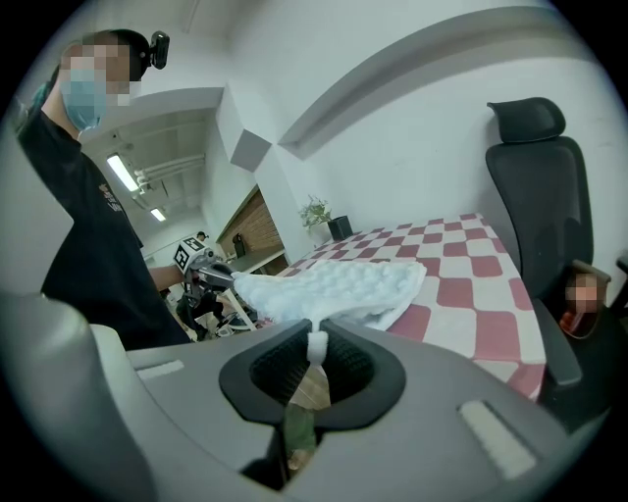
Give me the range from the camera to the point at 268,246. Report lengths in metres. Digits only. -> 2.057
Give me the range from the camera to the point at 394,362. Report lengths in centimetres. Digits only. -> 5.2
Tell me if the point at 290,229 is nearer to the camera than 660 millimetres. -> No.
